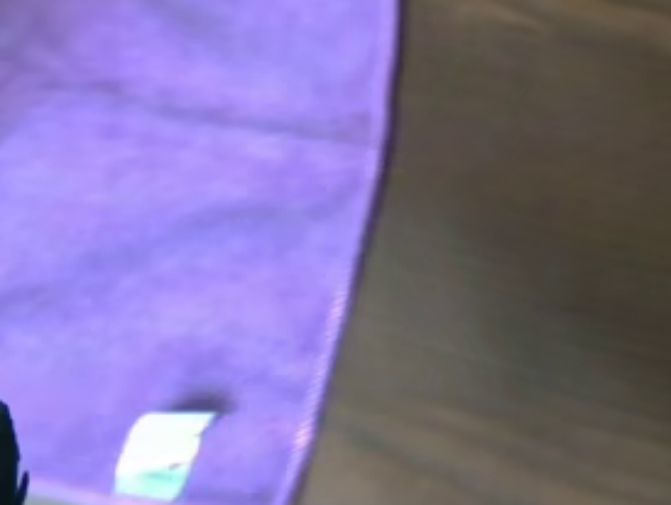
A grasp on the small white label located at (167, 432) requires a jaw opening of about 2 centimeters.
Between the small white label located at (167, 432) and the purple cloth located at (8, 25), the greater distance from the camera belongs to the purple cloth.
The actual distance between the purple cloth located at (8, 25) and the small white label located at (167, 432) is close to 17 centimeters.
